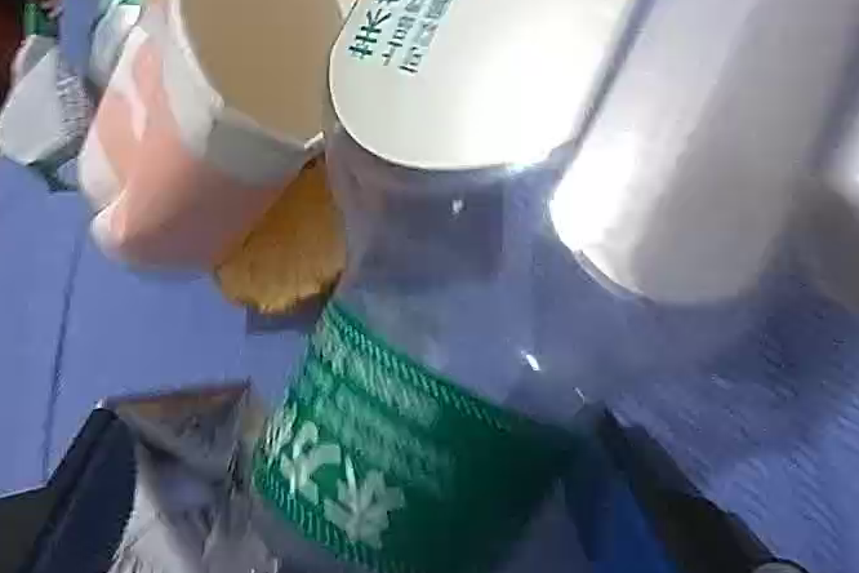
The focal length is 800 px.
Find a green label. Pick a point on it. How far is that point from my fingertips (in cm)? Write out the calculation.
Where the fingertips would meet: pixel (352, 456), depth ≈ 12.9 cm
Green label: pixel (406, 474), depth ≈ 9.6 cm
Ahead = object depth − fingertip depth = 9.6 − 12.9 = -3.3 cm
Right of the fingertips ≈ 0.7 cm
Down from the fingertips ≈ -0.7 cm
Distance = √(ahead² + right² + down²) = √((-3.3)² + 0.7² + (-0.7)²) = 3.4 cm
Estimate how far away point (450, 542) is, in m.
0.10
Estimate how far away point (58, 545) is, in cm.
8.4
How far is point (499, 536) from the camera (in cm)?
10.2
